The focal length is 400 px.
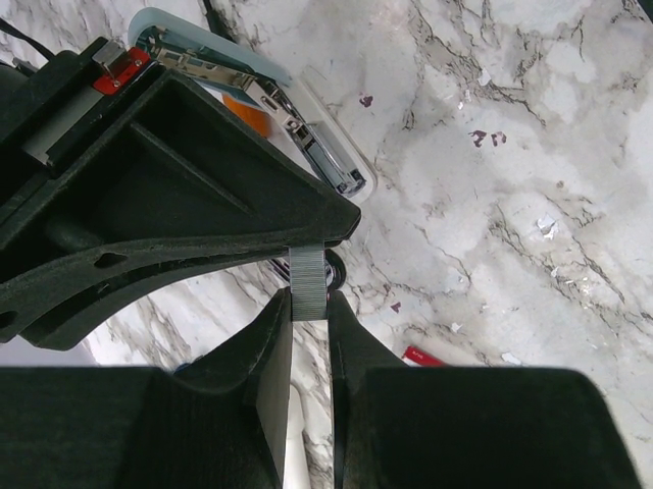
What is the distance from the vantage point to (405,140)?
0.879ft

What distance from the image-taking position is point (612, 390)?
0.249 meters

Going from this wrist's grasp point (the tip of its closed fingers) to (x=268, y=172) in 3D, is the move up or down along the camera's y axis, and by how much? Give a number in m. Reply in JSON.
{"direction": "up", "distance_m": 0.045}

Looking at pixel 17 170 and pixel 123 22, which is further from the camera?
pixel 123 22

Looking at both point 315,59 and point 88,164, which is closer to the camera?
point 88,164

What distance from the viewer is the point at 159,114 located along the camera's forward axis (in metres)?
0.135

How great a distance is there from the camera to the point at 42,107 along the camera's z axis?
11.6 centimetres

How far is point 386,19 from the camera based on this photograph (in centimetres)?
25.2

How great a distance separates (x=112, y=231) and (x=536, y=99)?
0.225 m

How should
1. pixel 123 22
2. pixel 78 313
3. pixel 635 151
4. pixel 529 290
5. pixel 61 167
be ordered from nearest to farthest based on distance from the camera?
pixel 61 167 → pixel 78 313 → pixel 635 151 → pixel 529 290 → pixel 123 22

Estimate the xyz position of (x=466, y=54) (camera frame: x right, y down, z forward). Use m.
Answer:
(0.081, -0.116, 0.235)

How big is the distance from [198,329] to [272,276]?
14.0 cm

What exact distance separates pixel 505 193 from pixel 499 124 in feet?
0.136

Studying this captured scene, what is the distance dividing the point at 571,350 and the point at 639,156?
123 mm

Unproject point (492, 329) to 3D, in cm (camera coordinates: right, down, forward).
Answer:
(11.3, 5.6, 27.6)

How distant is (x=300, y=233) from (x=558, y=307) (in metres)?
0.198

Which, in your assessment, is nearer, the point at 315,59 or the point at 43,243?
the point at 43,243

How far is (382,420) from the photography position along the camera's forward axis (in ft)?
0.110

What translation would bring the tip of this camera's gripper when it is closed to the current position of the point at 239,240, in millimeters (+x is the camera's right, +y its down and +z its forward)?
(-23, -22, -19)

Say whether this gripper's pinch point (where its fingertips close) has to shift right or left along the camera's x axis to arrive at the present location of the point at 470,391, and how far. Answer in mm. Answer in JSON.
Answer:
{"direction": "right", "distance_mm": 19}

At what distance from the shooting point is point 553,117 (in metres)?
0.223

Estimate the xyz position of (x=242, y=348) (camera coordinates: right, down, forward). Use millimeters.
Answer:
(-20, 23, 91)

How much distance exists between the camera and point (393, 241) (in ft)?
0.965

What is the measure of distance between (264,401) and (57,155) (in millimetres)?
95

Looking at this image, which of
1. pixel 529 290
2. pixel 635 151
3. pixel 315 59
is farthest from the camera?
pixel 315 59

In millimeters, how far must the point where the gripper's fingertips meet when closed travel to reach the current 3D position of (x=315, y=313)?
12

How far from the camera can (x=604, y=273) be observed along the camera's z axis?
0.232 meters
